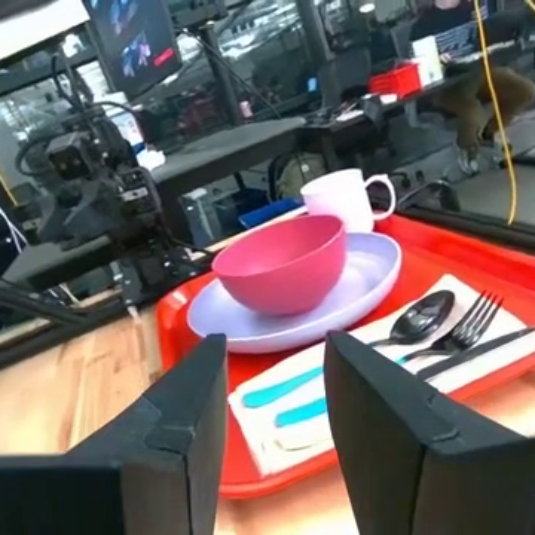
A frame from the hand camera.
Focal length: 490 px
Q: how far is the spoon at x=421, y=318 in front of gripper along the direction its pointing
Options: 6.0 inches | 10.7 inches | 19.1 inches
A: 10.7 inches
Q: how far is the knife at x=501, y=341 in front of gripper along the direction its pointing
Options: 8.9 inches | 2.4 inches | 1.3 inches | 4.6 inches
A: 8.9 inches
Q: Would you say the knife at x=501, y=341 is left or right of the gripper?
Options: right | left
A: right
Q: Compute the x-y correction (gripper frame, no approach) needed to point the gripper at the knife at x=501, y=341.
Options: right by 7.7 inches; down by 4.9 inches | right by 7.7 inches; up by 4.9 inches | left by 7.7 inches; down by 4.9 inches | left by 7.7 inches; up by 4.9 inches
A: right by 7.7 inches; down by 4.9 inches
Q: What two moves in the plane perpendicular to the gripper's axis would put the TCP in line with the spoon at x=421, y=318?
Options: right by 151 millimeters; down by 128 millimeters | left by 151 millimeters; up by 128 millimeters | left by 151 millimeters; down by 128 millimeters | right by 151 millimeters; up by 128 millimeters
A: right by 151 millimeters; down by 128 millimeters
